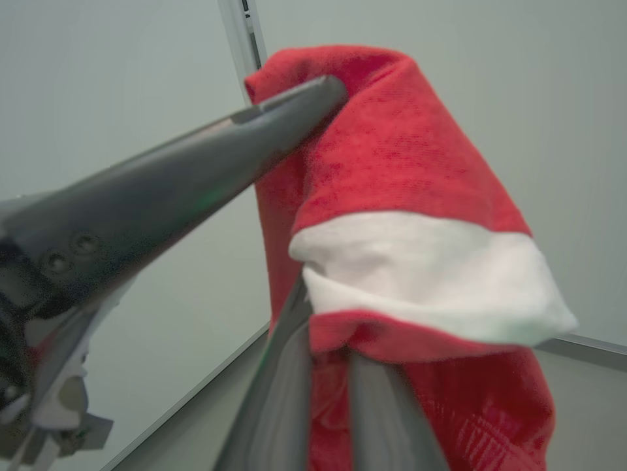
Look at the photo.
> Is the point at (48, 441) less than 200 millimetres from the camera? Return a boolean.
True
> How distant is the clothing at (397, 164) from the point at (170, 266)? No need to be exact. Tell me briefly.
It's about 579 millimetres.
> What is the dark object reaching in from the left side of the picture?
A dark gripper finger or jaw
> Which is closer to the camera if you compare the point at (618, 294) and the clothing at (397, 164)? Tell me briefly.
The clothing at (397, 164) is nearer the lens.
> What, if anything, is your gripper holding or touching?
The gripper is holding a piece of red and white fabric.
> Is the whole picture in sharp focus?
No, parts of the image look soft and blurry, including the dark parts at the bottom.
